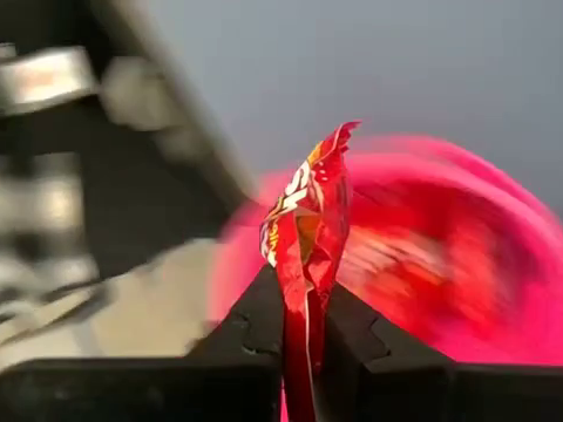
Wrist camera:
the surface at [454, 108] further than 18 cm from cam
Yes

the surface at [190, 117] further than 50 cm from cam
No

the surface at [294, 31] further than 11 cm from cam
Yes

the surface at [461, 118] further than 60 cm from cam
No

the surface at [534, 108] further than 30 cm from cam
No

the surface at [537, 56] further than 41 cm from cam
No

